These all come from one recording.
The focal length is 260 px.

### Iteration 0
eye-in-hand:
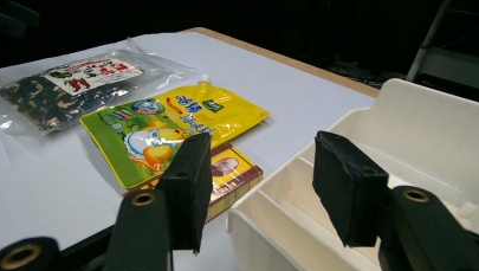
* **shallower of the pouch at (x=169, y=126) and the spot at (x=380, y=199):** the spot at (x=380, y=199)
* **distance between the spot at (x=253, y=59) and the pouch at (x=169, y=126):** 0.279 metres
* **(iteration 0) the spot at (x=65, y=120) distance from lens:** 0.336 metres

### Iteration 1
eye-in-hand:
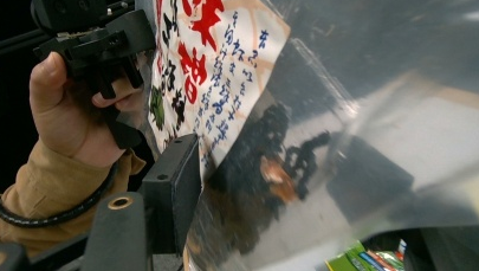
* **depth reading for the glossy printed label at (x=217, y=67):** 0.124 metres

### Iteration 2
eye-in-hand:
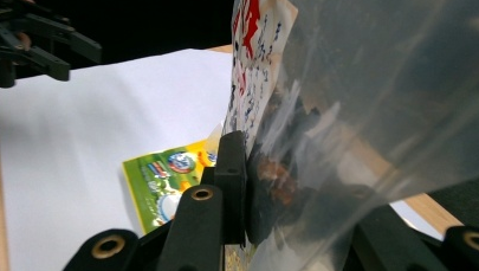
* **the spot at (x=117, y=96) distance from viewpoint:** 0.498 metres
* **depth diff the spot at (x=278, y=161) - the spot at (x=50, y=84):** -0.416 metres

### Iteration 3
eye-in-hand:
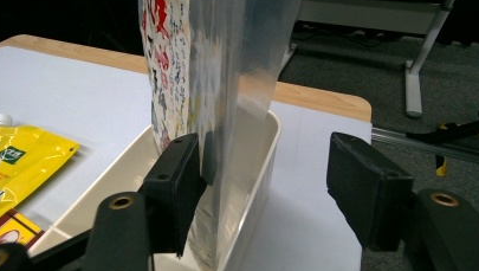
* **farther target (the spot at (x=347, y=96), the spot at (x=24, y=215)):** the spot at (x=347, y=96)
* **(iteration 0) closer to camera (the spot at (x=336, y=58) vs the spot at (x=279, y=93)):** the spot at (x=279, y=93)

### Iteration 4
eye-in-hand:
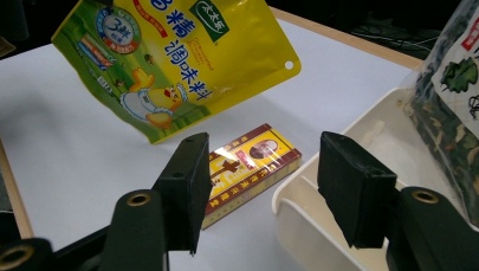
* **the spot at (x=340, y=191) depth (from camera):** 0.083 metres

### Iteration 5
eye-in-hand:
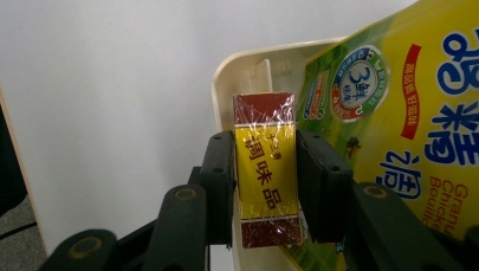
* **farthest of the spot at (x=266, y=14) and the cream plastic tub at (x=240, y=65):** the spot at (x=266, y=14)
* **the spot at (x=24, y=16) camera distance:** 0.192 metres
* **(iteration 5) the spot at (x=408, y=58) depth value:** 0.109 metres
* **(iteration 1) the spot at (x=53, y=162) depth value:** 0.268 metres
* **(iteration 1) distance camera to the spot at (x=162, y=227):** 0.077 metres
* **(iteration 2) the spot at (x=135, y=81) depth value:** 0.537 metres
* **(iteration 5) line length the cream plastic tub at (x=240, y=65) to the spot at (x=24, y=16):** 0.168 metres
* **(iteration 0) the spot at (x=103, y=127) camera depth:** 0.305 metres
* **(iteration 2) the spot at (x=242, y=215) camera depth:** 0.085 metres
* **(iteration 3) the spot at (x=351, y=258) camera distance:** 0.220 metres
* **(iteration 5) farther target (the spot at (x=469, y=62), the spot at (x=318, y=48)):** the spot at (x=318, y=48)
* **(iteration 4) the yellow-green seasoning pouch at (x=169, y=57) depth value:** 0.233 metres
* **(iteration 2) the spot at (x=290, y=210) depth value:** 0.072 metres
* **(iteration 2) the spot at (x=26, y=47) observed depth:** 0.275 metres
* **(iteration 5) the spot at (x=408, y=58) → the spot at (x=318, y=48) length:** 0.075 metres
